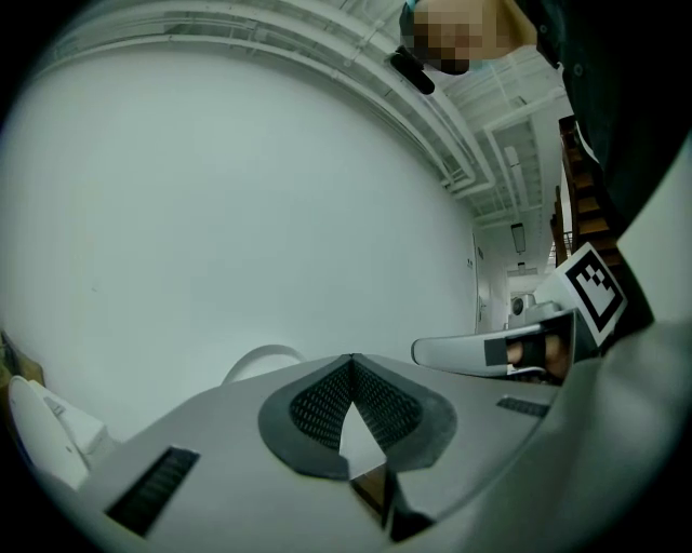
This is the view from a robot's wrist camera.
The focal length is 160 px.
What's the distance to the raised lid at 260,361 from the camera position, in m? Around 0.437 meters.
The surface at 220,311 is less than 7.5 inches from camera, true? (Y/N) N
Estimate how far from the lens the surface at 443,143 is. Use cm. 116.1 centimeters, roughly.
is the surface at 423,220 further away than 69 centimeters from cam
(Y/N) Y
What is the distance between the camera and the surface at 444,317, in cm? The camera is 117.5 centimeters from the surface at 444,317.
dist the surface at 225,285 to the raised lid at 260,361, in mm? 262 millimeters
